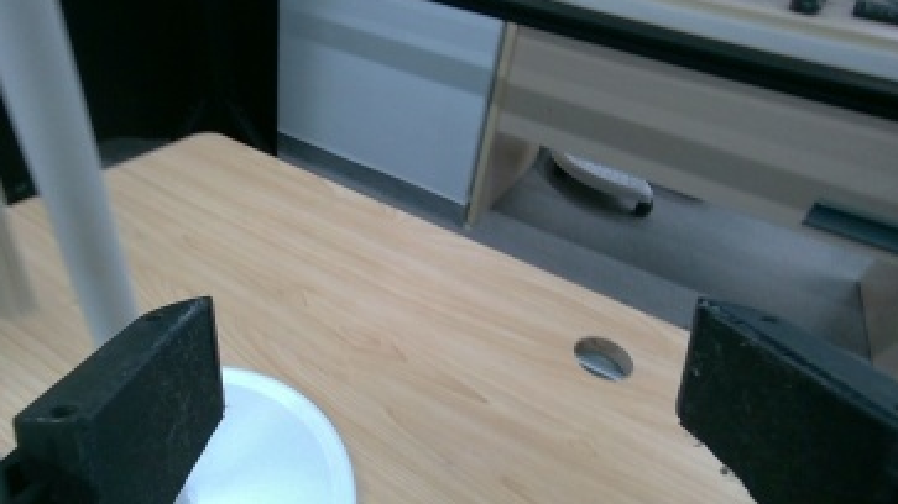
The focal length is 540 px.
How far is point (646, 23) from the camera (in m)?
1.128
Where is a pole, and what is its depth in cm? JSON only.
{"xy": [48, 151], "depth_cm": 15.5}
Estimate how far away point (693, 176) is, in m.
1.324
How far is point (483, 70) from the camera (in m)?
1.438
